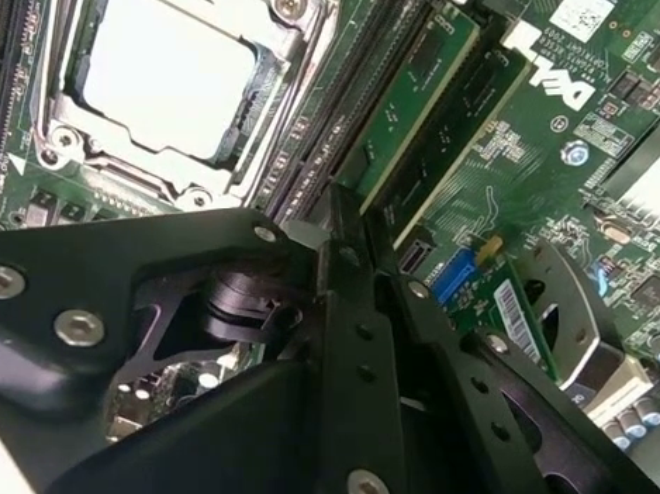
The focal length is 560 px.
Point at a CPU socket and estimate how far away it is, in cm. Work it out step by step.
Pixel: (193, 45)
Edge pixels: (61, 39), (308, 87)
Span in the image = √((308 − 61)² + (87 − 39)²) = 252 px
Physical span ≈ 7.3 cm
Depth = focal length × physical span / span in the image = 560 × 7.3 / 252 = 16.2 cm
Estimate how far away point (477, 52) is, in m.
0.152
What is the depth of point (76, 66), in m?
0.164
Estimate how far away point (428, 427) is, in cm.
9.0
